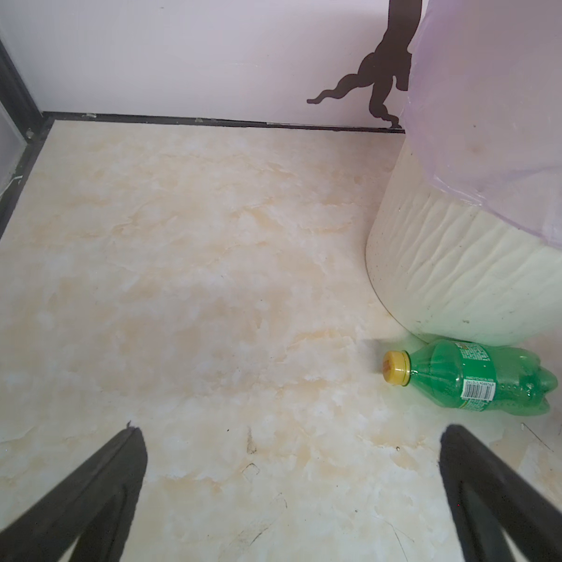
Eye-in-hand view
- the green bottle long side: 16.2cm
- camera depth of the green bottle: 29.2cm
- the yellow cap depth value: 30.4cm
